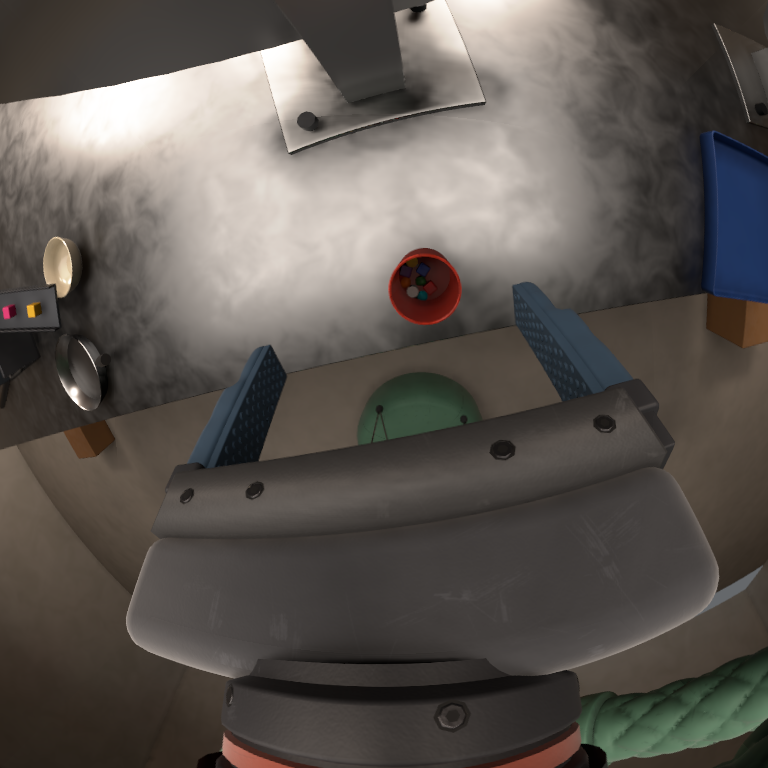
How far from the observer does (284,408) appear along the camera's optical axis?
1.563 meters

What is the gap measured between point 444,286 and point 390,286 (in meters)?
0.127

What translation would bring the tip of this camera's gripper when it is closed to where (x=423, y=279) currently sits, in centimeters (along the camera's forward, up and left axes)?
(25.9, 10.6, -4.5)

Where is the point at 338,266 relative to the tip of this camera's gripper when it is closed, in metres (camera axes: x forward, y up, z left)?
(0.281, 0.131, 0.063)

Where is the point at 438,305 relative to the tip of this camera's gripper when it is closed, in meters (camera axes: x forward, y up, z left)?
(0.232, 0.066, -0.059)

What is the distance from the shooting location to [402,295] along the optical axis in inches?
15.55

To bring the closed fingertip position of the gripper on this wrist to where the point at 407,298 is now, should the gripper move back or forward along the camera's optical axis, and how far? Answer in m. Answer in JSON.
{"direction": "forward", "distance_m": 0.255}

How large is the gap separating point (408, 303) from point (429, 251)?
0.068 m

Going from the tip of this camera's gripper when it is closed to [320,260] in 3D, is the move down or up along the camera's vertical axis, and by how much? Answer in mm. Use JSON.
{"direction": "up", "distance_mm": 140}

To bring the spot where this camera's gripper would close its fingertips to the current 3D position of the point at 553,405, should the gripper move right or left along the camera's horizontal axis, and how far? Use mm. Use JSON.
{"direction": "right", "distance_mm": 30}

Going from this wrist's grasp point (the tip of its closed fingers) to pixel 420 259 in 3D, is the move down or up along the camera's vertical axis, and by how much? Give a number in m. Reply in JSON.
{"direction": "up", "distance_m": 0.132}

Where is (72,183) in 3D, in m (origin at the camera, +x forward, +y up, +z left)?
(0.387, 0.388, 0.603)

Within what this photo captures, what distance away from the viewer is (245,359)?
50.7cm

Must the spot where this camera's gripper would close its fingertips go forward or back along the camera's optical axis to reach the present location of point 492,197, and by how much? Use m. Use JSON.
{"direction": "forward", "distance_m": 0.221}

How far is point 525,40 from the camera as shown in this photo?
26.1 cm

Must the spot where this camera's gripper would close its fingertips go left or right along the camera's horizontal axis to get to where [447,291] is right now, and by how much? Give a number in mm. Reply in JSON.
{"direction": "right", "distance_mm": 73}

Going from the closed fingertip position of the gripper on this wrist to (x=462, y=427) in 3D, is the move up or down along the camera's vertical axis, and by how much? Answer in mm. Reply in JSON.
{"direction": "down", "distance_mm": 32}

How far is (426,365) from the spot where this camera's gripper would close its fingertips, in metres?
1.257

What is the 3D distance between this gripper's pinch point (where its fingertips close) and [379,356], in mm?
1253
